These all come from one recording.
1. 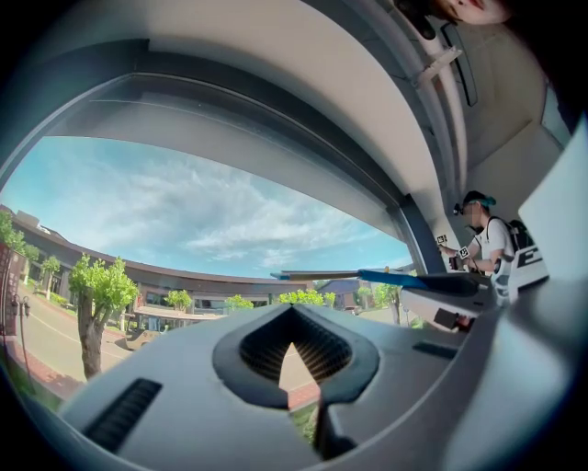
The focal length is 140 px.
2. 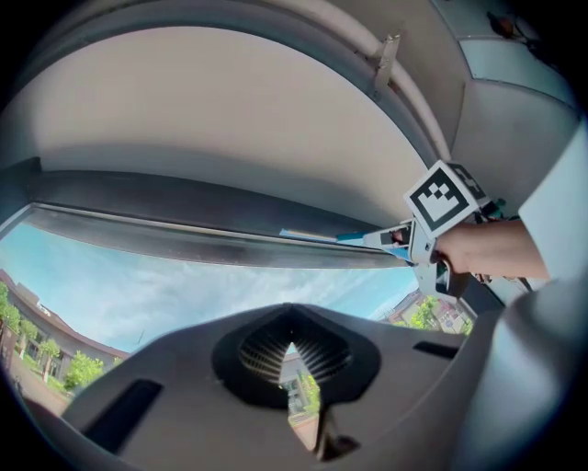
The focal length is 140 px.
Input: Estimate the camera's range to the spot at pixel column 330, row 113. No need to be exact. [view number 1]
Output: 41 cm
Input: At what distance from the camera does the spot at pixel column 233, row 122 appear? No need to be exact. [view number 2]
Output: 18 cm
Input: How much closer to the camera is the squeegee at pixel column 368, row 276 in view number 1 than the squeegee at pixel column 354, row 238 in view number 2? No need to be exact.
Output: 9 cm
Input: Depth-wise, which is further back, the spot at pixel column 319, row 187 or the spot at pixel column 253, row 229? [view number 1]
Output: the spot at pixel column 319, row 187
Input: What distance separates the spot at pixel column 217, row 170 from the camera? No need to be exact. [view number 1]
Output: 47 cm
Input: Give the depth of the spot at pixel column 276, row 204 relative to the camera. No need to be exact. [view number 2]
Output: 28 cm
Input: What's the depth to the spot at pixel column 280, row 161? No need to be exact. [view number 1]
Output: 56 cm
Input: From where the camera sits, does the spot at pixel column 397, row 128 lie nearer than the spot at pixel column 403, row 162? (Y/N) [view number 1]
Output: Y
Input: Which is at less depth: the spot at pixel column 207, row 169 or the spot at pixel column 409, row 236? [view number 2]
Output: the spot at pixel column 409, row 236
